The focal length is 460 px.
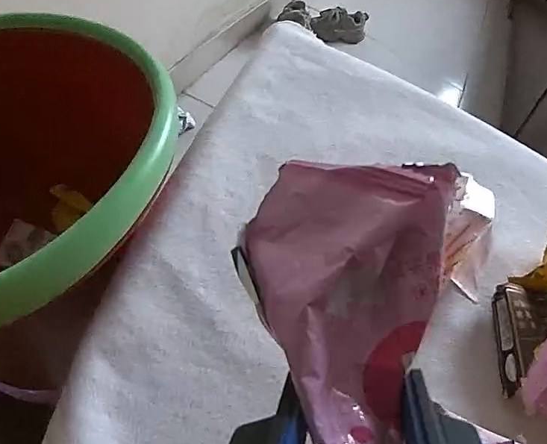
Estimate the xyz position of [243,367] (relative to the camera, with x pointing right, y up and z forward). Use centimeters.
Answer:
(-1.6, -7.1, 21.9)

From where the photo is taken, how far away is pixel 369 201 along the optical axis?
0.377 ft

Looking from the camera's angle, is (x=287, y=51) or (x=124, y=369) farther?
(x=287, y=51)

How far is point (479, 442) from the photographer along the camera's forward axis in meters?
0.077

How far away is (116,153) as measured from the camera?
35.5cm

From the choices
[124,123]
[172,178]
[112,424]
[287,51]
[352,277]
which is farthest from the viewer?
[287,51]

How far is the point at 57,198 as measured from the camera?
1.381ft

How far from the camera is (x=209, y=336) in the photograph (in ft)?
0.735

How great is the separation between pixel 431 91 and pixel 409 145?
3.256 feet

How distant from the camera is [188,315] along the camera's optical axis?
0.228 meters

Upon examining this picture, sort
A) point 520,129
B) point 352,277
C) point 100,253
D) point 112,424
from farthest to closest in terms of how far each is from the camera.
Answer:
point 520,129, point 100,253, point 112,424, point 352,277

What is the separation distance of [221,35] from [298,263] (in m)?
0.999

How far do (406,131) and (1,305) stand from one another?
307mm

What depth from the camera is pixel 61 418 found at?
183 mm

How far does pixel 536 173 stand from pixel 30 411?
0.602 meters

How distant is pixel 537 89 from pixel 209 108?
2.632ft

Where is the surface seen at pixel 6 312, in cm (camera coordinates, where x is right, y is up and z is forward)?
(-12.6, -3.7, 18.4)

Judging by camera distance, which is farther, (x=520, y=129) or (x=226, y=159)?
(x=520, y=129)

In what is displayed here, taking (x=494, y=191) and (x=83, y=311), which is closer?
(x=83, y=311)

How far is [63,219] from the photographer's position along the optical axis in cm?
42.1

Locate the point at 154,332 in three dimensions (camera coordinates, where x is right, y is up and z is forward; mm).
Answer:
(-60, -53, 218)

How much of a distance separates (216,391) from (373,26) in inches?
54.44

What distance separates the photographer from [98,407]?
0.619 ft
